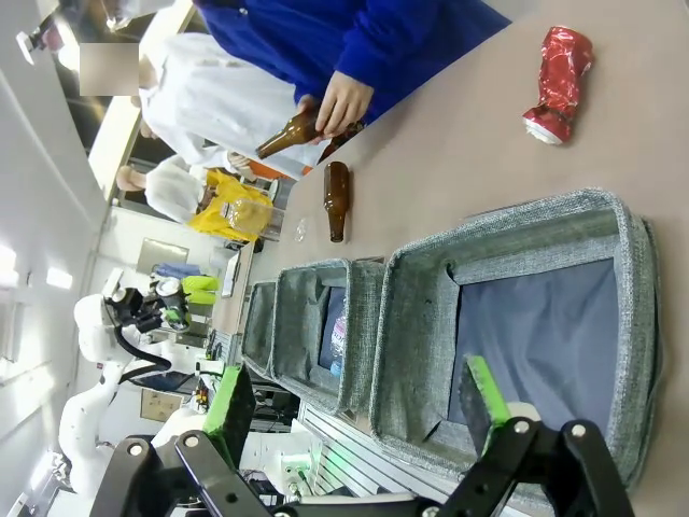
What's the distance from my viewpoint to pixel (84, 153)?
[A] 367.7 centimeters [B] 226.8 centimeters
[A] 367.7 centimeters
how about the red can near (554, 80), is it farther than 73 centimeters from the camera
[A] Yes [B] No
[B] No
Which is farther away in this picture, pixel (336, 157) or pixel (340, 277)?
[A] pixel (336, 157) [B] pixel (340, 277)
[A] pixel (336, 157)
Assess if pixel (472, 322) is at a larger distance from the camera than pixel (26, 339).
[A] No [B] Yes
[A] No
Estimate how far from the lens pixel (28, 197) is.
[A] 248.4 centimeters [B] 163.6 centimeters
[A] 248.4 centimeters
